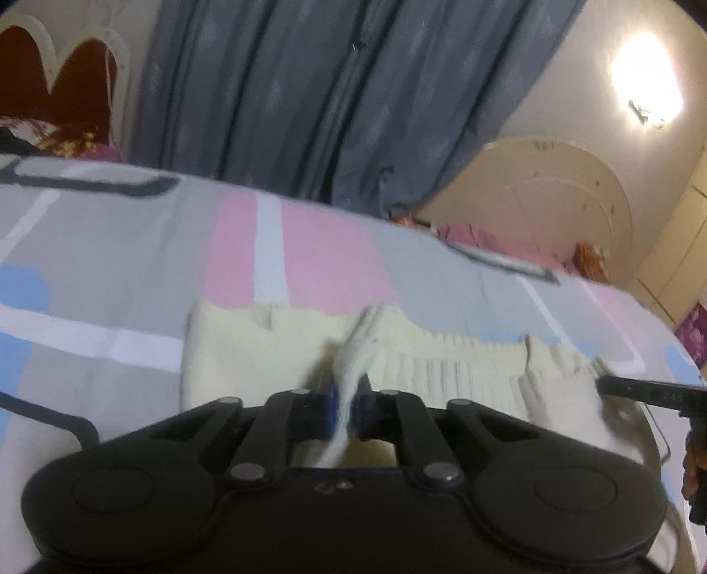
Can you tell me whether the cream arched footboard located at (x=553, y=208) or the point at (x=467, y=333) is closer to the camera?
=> point at (x=467, y=333)
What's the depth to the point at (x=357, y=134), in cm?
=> 103.2
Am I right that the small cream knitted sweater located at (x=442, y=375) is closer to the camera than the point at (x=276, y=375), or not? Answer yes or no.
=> no
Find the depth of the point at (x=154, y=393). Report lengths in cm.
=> 13.9
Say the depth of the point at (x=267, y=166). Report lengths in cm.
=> 109.6
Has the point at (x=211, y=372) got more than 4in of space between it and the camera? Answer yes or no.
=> yes
